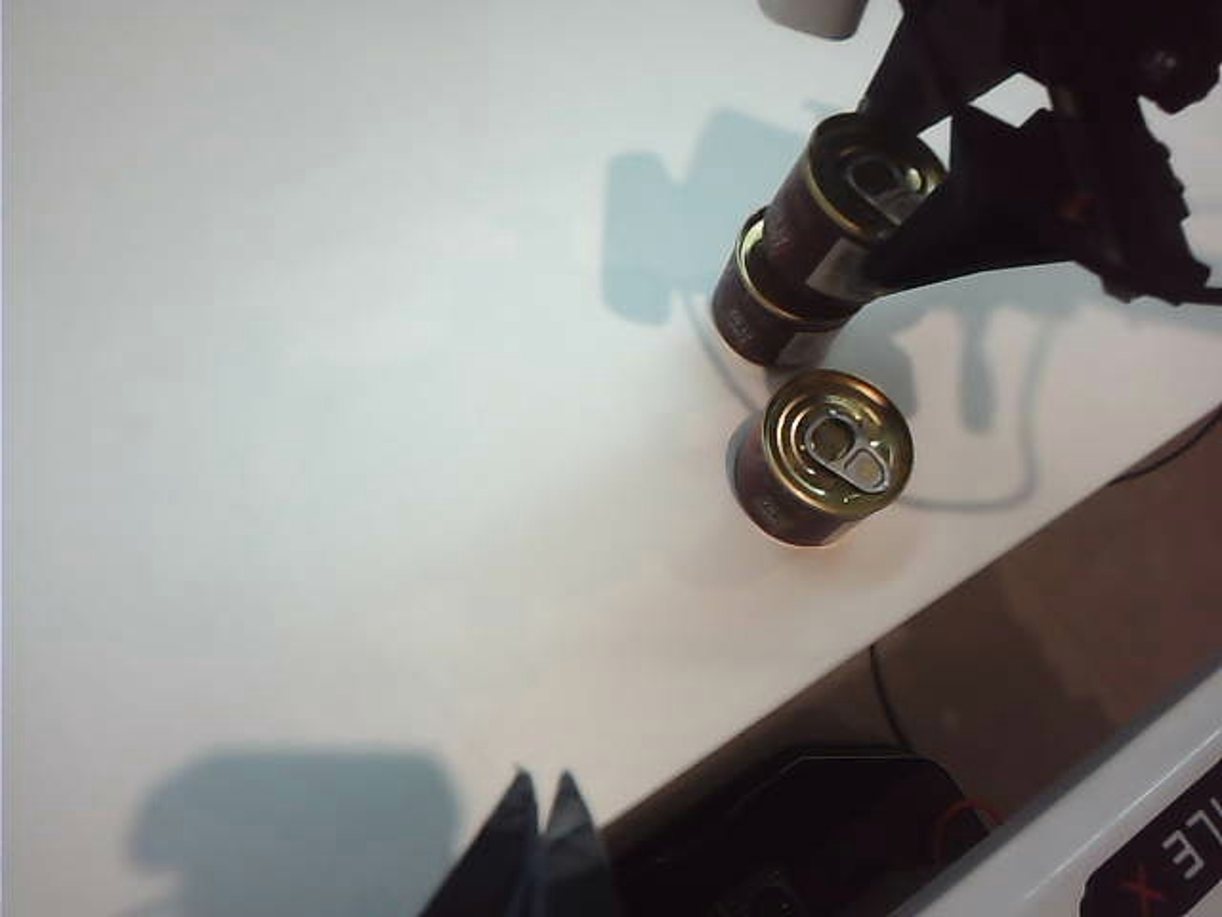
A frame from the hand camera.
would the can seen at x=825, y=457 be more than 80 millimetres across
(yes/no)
no

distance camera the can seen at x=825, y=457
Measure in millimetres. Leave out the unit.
291

